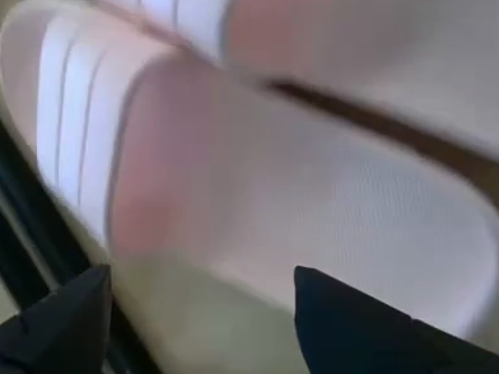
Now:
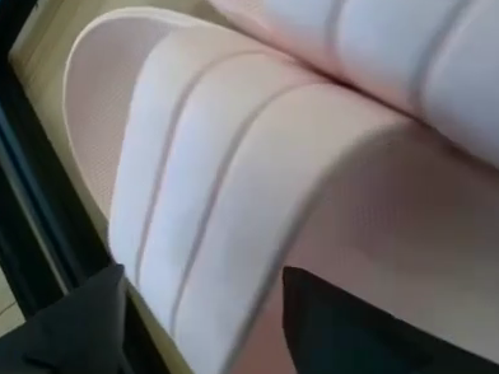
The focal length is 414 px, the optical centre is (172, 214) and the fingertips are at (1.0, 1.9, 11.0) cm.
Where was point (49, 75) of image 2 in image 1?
out of view
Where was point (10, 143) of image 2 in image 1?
out of view
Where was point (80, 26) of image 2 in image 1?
[4, 16]
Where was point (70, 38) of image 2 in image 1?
[3, 28]
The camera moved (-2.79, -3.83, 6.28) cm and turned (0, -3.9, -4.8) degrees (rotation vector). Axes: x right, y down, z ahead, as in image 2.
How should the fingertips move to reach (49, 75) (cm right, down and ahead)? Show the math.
Match in image 1: out of view, so can't triangulate
Depth by eye ~ 21.6 cm
Right of the camera = (x - centre x) * depth / focal length = (49 - 172) * 21.6 / 414 = -6.4 cm
Down from the camera = (y - centre y) * depth / focal length = (75 - 214) * 21.6 / 414 = -7.3 cm
Offset = (right, down, depth) - fingertips = (-6.4, -7.3, 21.6) - (1.0, 1.9, 11.0) = (-7.4, -9.2, 10.6) cm
Between the fingers? no
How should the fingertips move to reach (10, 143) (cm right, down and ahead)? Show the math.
Match in image 1: out of view, so can't triangulate
Depth by eye ~ 22.4 cm
Right of the camera = (x - centre x) * depth / focal length = (10 - 172) * 22.4 / 414 = -8.8 cm
Down from the camera = (y - centre y) * depth / focal length = (143 - 214) * 22.4 / 414 = -3.8 cm
Offset = (right, down, depth) - fingertips = (-8.8, -3.8, 22.4) - (1.0, 1.9, 11.0) = (-9.8, -5.7, 11.4) cm
Between the fingers? no
